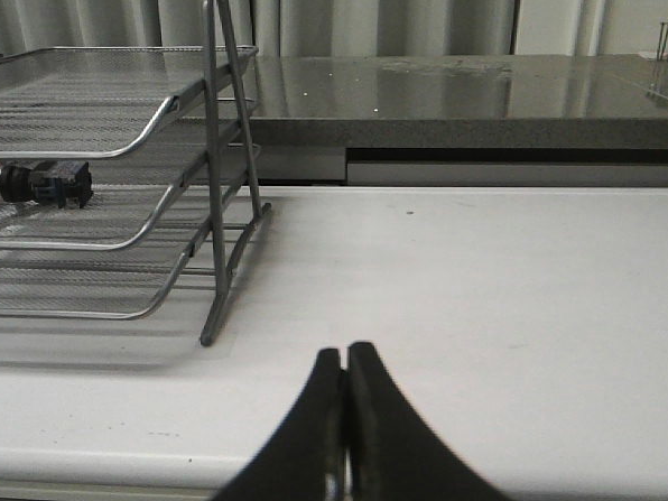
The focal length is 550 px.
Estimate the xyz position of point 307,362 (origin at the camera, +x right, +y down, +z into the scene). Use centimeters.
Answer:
(-2.0, 8.5, 42.0)

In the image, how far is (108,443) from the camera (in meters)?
0.355

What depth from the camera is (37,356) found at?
43.4 cm

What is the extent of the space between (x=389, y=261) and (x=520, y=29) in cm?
85.2

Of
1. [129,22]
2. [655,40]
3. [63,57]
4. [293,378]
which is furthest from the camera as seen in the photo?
[129,22]

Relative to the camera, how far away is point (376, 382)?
0.314 feet

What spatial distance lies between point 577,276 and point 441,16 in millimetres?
839

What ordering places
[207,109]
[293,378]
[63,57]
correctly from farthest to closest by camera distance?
[63,57]
[207,109]
[293,378]

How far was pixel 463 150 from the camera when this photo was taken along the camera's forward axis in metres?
0.727

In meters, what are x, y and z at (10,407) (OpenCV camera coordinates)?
(-0.221, 0.107, 0.386)

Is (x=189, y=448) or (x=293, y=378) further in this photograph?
(x=293, y=378)

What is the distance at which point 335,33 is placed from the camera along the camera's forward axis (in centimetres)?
126.4

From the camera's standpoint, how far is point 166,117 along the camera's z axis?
1.240 ft

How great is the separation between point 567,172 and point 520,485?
0.507m

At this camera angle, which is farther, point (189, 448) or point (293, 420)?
point (189, 448)

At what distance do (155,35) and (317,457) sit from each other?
137.3cm

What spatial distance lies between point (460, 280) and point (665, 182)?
0.388 m

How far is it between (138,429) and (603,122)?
2.042ft

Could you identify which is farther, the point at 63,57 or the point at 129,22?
the point at 129,22

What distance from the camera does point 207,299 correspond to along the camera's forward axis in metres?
0.499

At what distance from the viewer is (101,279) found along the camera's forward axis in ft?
1.727

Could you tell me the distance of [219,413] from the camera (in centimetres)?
37.6

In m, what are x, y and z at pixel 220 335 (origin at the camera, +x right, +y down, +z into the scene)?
(-0.092, 0.069, 0.452)
